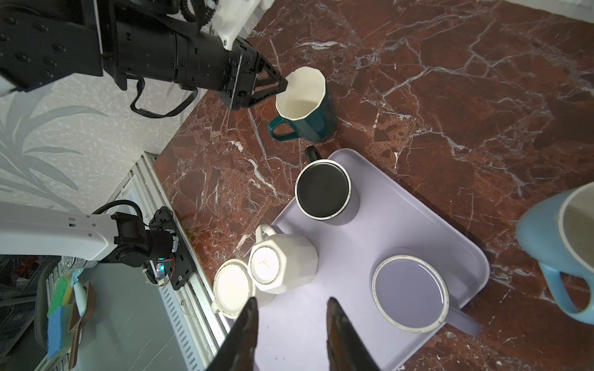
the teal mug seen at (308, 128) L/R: right
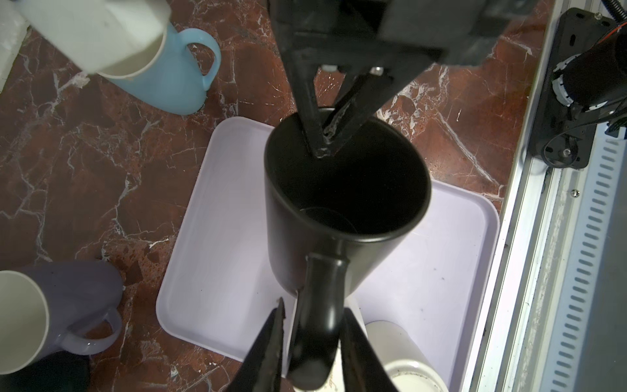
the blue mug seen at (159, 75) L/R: left
